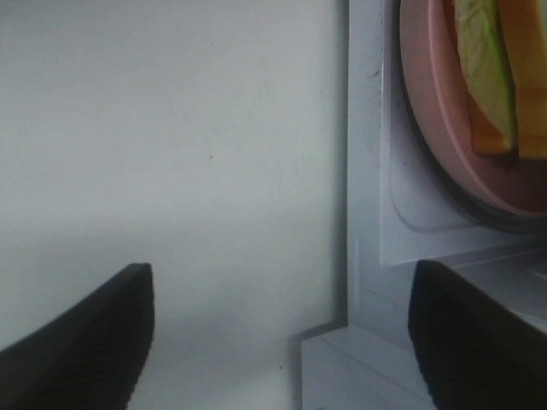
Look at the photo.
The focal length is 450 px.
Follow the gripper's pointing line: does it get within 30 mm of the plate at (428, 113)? no
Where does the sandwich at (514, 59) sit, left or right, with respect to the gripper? right
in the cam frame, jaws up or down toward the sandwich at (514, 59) up
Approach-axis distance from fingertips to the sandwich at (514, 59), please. approx. 140 mm
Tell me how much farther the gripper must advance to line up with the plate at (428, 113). approx. 116 mm
